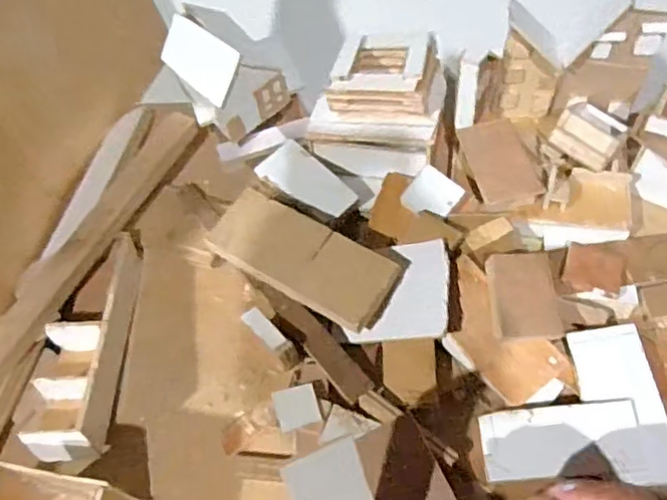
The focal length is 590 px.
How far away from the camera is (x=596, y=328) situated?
1.644 feet

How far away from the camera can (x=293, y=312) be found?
0.53 m

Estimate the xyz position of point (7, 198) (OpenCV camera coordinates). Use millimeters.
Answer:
(-306, -47, 575)

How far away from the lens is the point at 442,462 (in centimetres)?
44.6

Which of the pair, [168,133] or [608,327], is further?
[168,133]

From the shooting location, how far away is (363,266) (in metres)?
0.53

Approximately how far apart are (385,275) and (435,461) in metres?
0.17

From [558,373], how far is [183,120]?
0.44 m

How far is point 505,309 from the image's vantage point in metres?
0.50

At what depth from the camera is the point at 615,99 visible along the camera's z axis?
60.0cm

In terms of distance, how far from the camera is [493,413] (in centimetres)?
48.3

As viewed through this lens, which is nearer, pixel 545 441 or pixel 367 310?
pixel 545 441

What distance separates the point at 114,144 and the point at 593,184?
52.0 centimetres

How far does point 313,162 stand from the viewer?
1.979ft

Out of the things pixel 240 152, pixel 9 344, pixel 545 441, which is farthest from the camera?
pixel 240 152

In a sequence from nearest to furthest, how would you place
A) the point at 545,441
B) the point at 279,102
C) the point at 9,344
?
the point at 545,441 < the point at 9,344 < the point at 279,102

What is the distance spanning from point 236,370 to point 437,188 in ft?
0.84

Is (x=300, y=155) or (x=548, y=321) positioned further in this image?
(x=300, y=155)

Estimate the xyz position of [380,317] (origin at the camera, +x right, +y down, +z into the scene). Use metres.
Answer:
(0.043, 0.062, 0.527)

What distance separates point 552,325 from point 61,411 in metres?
0.43

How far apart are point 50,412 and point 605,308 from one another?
0.50m

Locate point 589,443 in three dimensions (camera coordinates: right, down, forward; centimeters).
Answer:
(20.2, 15.3, 44.8)

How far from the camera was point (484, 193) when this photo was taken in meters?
0.56
